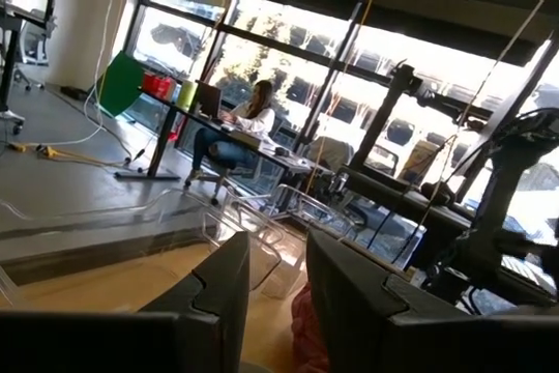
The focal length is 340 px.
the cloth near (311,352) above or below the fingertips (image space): below
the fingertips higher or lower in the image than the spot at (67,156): lower
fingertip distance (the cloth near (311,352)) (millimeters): 309
